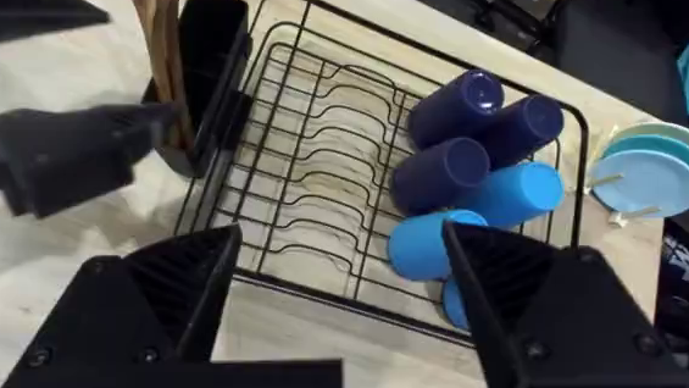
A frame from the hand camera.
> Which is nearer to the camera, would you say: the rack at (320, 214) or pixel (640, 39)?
The rack at (320, 214).
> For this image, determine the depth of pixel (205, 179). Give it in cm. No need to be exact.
50 cm.
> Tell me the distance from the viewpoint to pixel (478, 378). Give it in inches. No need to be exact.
21 in.
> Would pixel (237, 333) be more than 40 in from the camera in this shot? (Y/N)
N.
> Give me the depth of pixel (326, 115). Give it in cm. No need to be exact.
56 cm.
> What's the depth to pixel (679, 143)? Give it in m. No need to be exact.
0.59 m.
